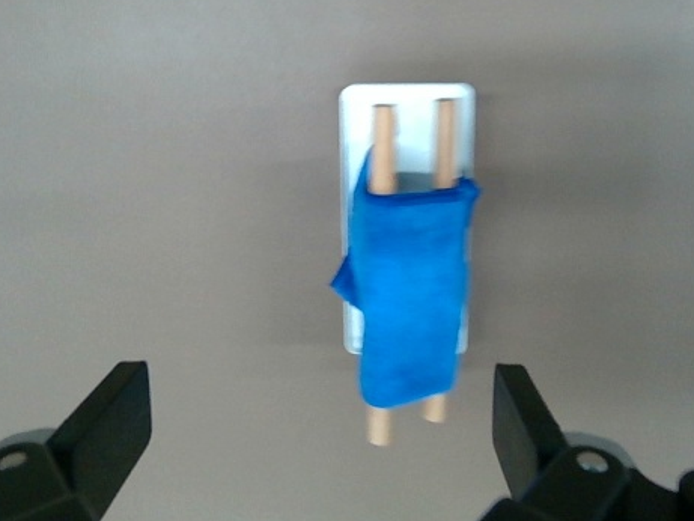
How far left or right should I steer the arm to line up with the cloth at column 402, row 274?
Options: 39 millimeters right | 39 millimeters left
39 millimeters right

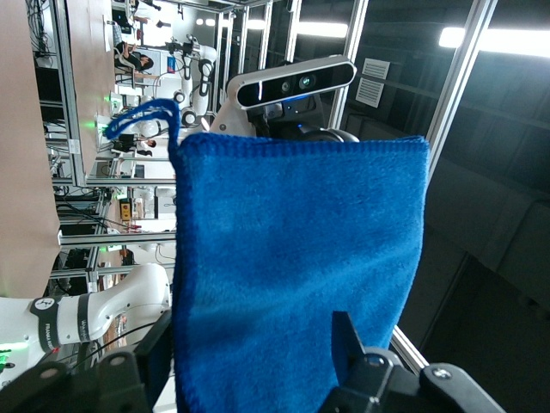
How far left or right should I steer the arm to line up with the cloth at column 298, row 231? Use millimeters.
20 millimeters right

